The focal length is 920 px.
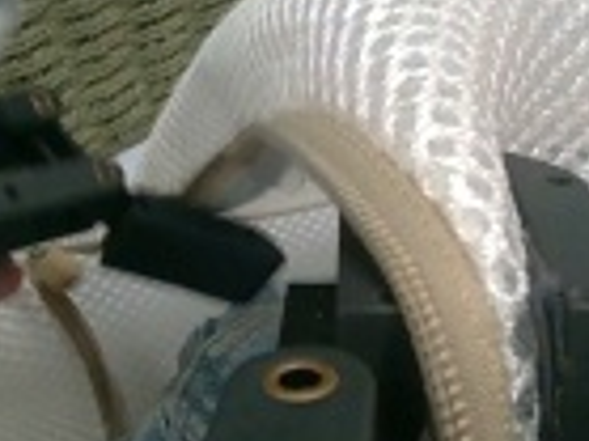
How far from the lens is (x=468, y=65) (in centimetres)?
10.8

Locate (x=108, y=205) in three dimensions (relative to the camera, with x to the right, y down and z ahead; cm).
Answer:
(-4.2, -0.4, 21.3)

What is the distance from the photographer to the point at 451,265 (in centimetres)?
8.4

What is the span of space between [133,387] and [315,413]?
22.3 centimetres

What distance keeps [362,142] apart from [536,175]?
22mm

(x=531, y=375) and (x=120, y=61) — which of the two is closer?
(x=531, y=375)

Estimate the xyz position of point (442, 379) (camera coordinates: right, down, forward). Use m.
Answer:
(0.013, 0.014, 0.079)

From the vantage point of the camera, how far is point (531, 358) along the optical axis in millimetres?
82

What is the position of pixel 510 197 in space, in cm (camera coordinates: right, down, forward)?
(2.3, -0.2, 9.6)

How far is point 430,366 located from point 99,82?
282 millimetres

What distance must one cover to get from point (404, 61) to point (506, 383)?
1.58 inches

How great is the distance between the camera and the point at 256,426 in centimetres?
6.7

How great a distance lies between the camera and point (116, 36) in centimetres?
33.4

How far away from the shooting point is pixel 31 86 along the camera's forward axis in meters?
0.323

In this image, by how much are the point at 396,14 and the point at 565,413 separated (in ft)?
0.180

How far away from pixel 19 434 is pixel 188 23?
0.524ft

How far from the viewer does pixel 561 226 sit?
3.53 inches

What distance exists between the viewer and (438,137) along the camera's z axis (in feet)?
0.308

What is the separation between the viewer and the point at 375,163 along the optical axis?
0.094 metres
